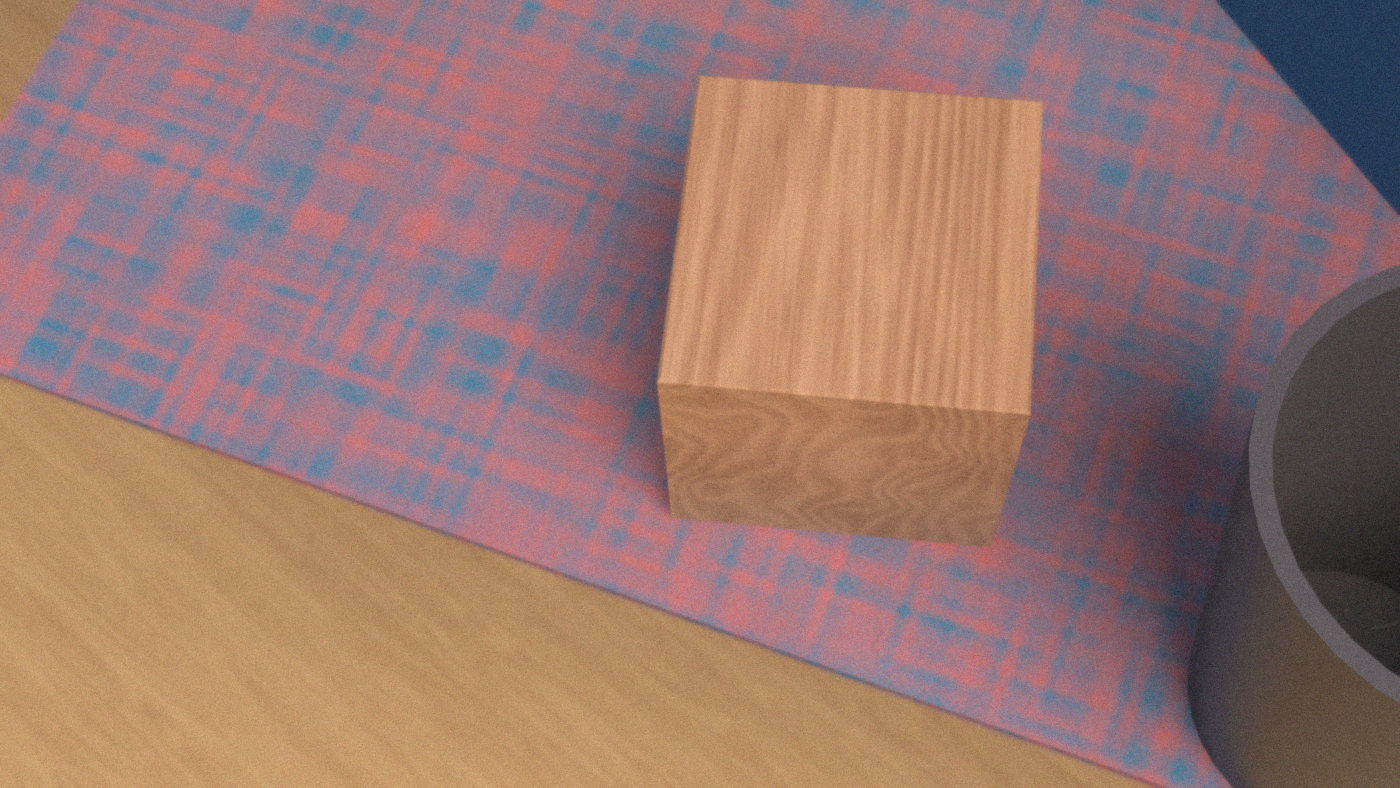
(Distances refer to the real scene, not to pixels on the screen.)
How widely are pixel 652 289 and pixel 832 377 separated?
0.263 feet

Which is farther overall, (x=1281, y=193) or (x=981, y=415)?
(x=1281, y=193)

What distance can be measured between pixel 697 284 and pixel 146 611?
881 mm

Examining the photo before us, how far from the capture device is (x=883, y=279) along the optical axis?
30.3 cm

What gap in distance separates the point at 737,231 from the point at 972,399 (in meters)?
0.05

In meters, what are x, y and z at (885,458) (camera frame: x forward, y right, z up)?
(0.313, 0.030, -0.010)

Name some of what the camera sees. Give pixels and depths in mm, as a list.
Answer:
- cube (851, 309): 301 mm

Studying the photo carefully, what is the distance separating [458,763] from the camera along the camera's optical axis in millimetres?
1068

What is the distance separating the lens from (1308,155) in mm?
377

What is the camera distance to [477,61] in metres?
0.39

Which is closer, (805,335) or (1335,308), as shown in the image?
(1335,308)

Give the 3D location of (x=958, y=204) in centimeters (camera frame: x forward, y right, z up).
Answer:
(30.8, 4.1, 3.0)

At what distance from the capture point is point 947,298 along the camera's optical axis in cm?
30.1

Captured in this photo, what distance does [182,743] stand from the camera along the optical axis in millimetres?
1078

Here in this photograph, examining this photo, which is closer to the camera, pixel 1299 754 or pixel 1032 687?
pixel 1299 754

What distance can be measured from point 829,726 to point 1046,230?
73.3cm

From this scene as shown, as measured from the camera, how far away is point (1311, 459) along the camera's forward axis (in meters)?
0.30

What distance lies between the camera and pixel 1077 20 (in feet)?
1.29
